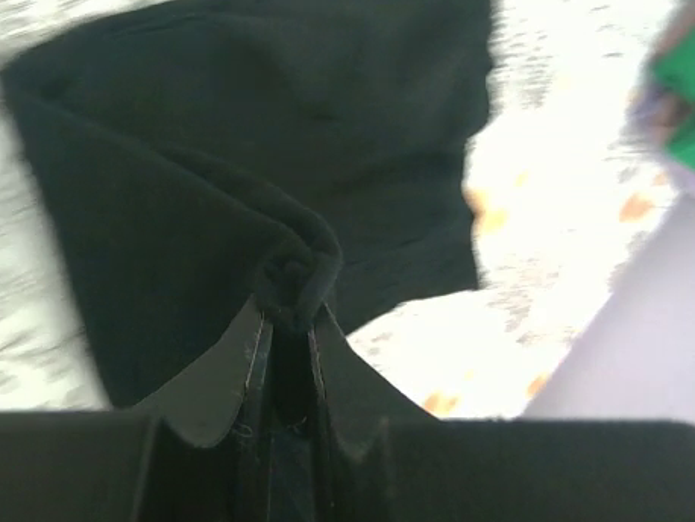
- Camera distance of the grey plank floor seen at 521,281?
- grey plank floor not found
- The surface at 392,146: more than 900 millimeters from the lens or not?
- no
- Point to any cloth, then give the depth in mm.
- 258,160, 309 millimeters
